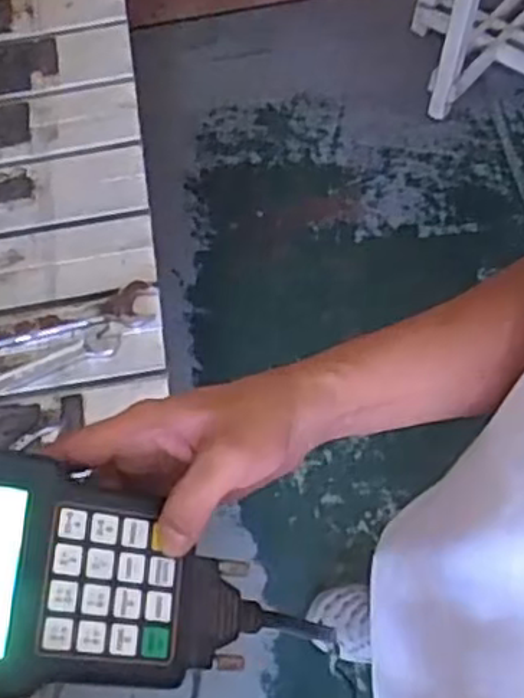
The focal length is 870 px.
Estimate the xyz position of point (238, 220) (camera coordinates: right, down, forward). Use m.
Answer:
(-0.051, -0.272, 1.831)

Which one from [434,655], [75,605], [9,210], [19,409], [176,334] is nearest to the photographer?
[75,605]

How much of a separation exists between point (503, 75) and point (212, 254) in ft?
2.699

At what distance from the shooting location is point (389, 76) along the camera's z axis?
6.671 feet

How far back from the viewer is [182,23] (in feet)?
6.723

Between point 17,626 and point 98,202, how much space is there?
2.205ft

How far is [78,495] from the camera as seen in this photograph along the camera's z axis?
40.6cm

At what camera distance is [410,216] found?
1.829 m

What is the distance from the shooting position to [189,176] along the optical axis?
6.205ft

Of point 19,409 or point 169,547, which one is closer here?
point 169,547

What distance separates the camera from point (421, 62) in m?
2.022

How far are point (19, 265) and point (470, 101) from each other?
1.308m

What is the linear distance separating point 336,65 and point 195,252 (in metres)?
0.620

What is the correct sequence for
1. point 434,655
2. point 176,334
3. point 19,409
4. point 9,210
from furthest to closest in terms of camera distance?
point 176,334 → point 9,210 → point 19,409 → point 434,655

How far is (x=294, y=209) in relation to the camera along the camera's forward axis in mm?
1845

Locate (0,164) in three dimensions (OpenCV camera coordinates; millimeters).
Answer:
(-308, -217, 1003)

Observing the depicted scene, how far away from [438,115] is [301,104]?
31.2 centimetres

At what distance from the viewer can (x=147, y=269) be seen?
0.931 metres

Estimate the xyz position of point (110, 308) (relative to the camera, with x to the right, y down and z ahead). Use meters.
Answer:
(-0.161, -0.043, 0.909)

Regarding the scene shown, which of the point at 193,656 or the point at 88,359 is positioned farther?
the point at 88,359

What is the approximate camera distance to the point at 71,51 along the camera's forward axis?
106.2cm

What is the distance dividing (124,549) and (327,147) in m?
1.621

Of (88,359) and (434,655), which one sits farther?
(88,359)
